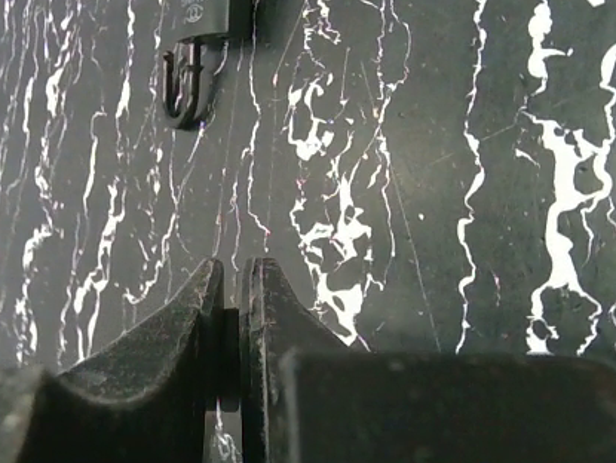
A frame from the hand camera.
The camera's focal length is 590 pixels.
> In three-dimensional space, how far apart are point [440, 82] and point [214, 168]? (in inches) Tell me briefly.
In the real scene, point [440, 82] and point [214, 168] are separated by 6.0 inches, point to point.
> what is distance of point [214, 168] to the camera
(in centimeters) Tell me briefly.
From where the picture was taken, point [214, 168] is about 35.2 centimeters away.
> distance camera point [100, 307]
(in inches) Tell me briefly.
Point [100, 307] appears at a camera distance of 17.0 inches.
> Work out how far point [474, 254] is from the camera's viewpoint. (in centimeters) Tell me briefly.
Seen from the camera, point [474, 254] lies at a depth of 24.2 centimeters.
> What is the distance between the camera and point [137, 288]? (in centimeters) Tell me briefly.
Relative to the camera, point [137, 288] sits at a depth of 39.9 centimeters.
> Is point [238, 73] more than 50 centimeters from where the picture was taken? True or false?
False
